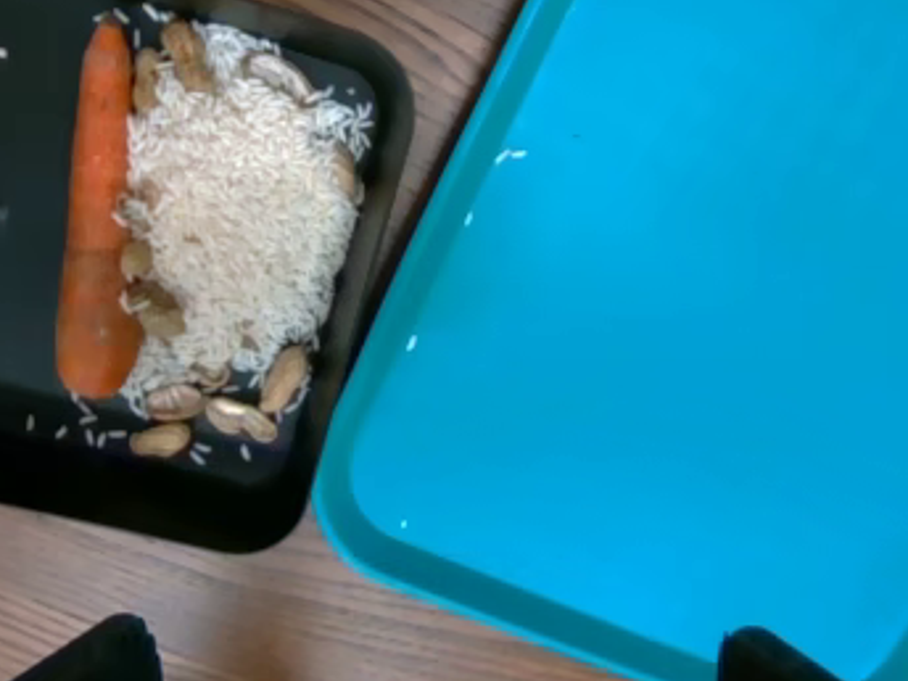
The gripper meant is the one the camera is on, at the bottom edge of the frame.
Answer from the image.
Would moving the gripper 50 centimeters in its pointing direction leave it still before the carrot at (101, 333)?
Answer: nope
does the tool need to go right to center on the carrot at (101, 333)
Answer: nope
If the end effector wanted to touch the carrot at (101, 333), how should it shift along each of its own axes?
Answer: 11.6 centimeters to the left, 5.0 centimeters down and 19.7 centimeters forward
